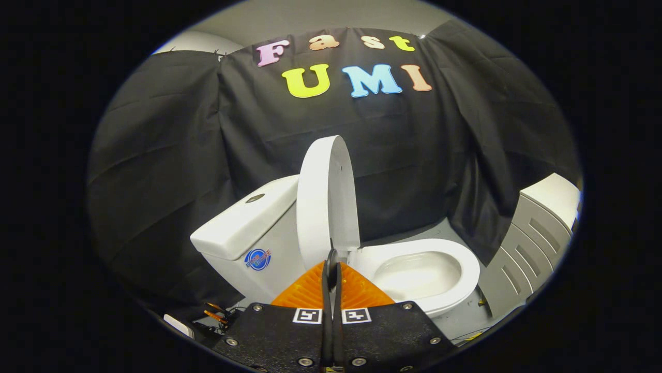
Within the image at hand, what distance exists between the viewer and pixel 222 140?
2.845 ft

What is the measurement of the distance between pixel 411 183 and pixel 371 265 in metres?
0.82

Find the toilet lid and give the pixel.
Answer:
(327, 199)

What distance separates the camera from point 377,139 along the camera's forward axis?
1012mm

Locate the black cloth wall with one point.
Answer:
(165, 155)

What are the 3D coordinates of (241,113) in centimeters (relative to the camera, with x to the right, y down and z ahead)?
(-62.3, -60.0, 86.3)

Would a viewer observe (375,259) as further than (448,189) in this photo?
No

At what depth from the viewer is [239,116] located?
0.87 metres

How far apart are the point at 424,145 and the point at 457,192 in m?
0.49

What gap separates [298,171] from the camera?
3.376 ft

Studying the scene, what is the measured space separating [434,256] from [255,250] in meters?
0.50

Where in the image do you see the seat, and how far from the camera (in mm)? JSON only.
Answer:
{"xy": [455, 259], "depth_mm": 375}

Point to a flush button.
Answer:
[254, 198]

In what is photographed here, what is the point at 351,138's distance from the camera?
1.00 m

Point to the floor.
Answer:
(465, 318)

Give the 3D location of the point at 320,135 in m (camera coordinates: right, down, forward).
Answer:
(-0.100, -0.409, 0.988)

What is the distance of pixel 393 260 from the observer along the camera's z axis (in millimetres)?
470

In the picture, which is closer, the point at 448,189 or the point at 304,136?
the point at 304,136

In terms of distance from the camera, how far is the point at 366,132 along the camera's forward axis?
1001mm

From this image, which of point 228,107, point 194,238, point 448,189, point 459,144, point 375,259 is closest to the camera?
point 194,238

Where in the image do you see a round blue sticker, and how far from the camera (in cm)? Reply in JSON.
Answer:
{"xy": [257, 259], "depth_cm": 23.7}

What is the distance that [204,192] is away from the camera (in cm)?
73.2

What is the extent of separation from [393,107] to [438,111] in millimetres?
386
